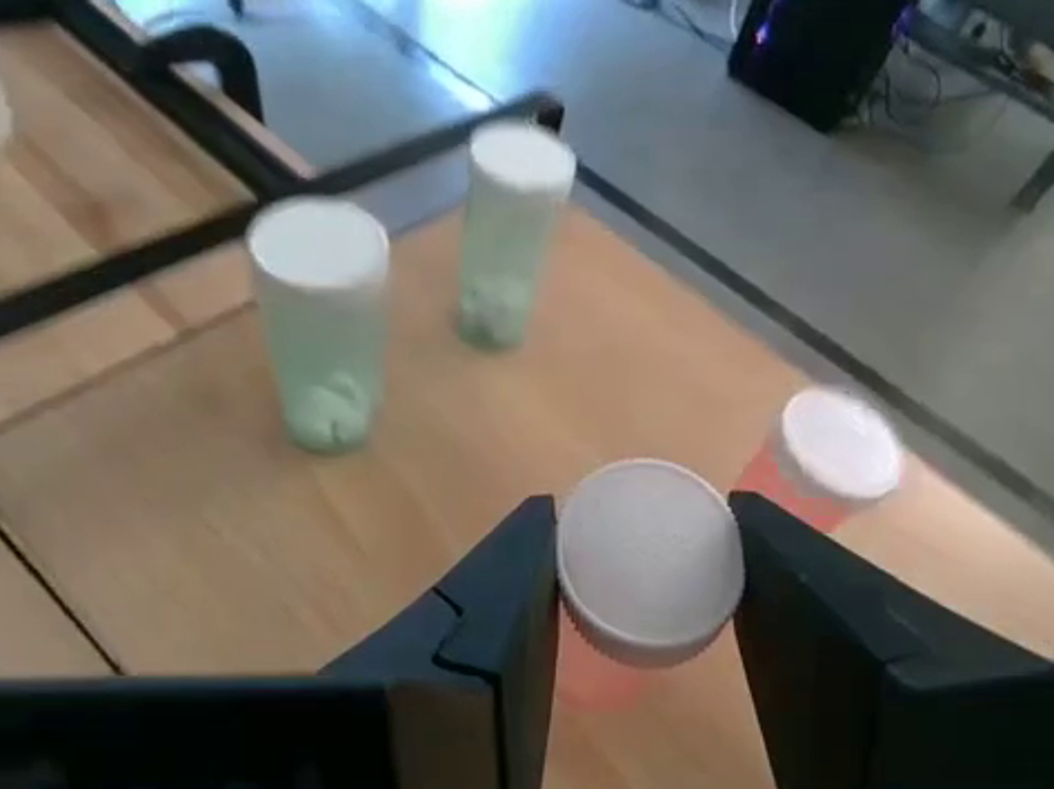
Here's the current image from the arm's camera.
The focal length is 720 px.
[request] will need to grip the red bottle, how wide is it
Tell me briefly.
[reply] 0.023 m or so.
[request] Give the depth of the shelf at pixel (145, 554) relative to the camera. Tell me briefly.
[reply] It's roughly 0.157 m from the lens.
[request] How far apart are the red bottle at pixel (648, 565) and the shelf in real space, point to point? Tell me briefly.
[reply] About 0.125 m, straight-line.
